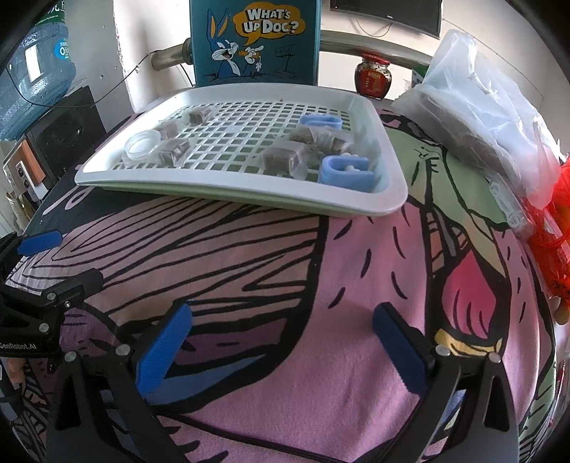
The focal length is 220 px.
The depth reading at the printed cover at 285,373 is 93 mm.
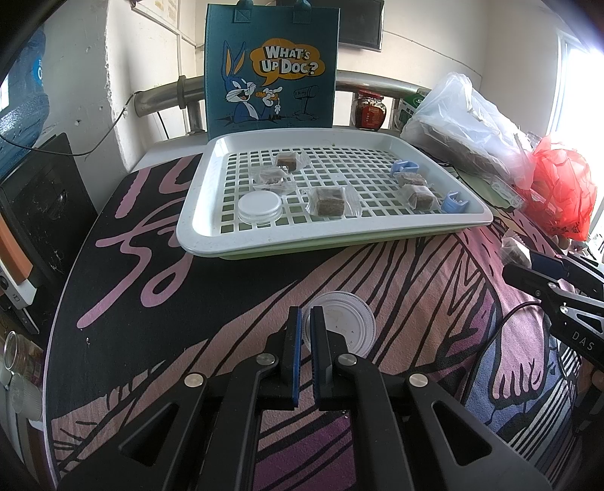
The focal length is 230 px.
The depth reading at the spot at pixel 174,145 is 385 mm.
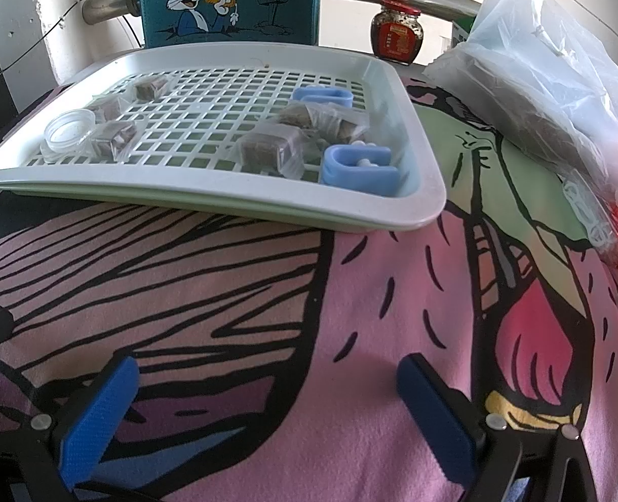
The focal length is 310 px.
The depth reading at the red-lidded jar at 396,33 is 367 mm.
